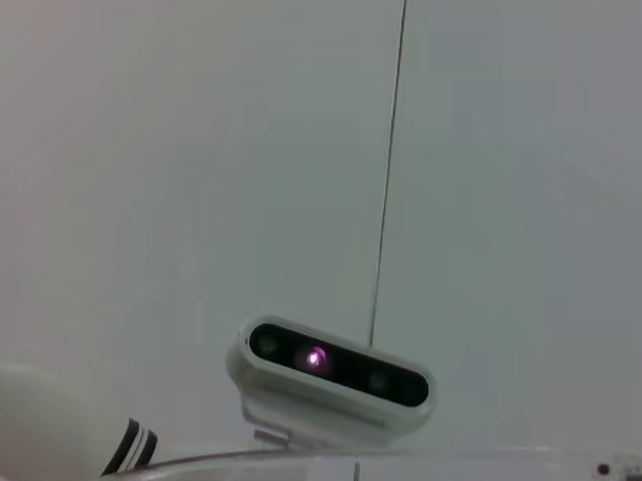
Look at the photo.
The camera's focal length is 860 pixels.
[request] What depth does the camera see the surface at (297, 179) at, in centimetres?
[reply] 77.0 centimetres.
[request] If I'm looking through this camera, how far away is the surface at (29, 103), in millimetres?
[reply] 762 millimetres.
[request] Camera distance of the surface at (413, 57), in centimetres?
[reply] 77.3 centimetres.
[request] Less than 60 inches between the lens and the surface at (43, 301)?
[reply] Yes.
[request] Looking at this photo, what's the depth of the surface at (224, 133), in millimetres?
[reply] 768 millimetres.
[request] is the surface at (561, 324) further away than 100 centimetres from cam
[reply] No.
